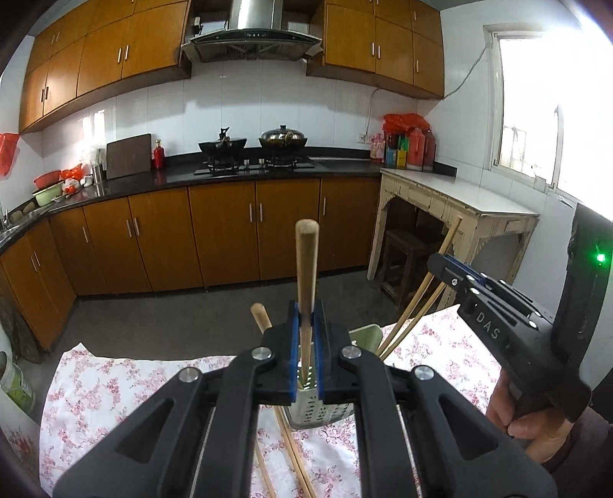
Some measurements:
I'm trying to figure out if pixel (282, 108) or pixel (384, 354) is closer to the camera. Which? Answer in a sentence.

Looking at pixel (282, 108) and pixel (384, 354), the camera sits closer to pixel (384, 354).

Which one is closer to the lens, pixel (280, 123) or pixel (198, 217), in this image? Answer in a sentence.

Looking at pixel (280, 123) and pixel (198, 217), the camera sits closer to pixel (198, 217).

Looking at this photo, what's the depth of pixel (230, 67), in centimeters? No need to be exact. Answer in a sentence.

From where the picture was taken, pixel (230, 67) is about 128 centimetres away.

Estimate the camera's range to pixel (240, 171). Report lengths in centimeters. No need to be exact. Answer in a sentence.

From the lens, pixel (240, 171) is about 124 centimetres away.

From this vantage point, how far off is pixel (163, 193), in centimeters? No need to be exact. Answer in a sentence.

The distance from the camera to pixel (163, 193) comes out to 109 centimetres.

